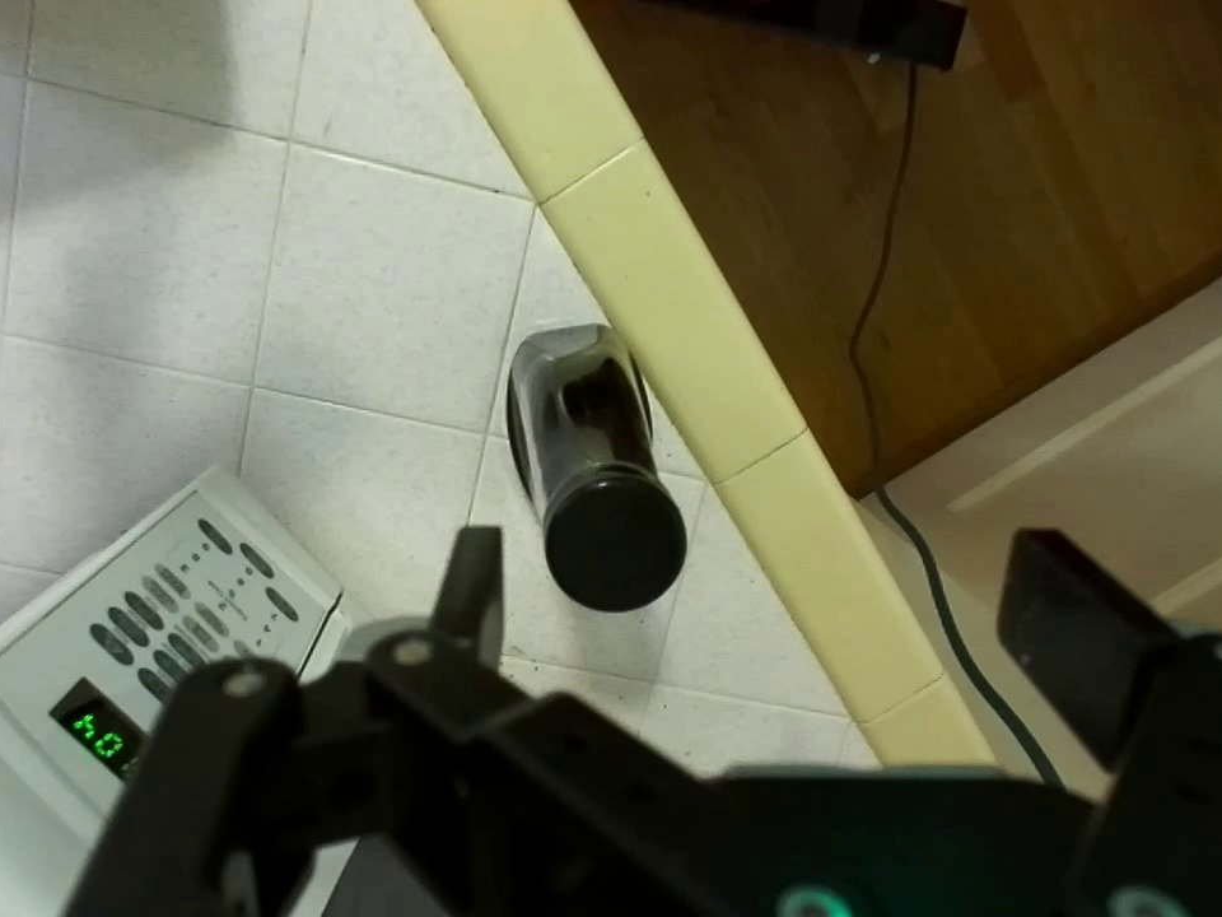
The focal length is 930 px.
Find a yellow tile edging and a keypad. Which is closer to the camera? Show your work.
Yellow tile edging: at (702, 338), depth ≈ 42.9 cm
Keypad: at (189, 623), depth ≈ 30.7 cm
Depths: 30.7 < 42.9
Answer: keypad
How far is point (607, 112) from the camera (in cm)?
40.3
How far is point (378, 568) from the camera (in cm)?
45.0
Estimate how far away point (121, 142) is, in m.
0.39
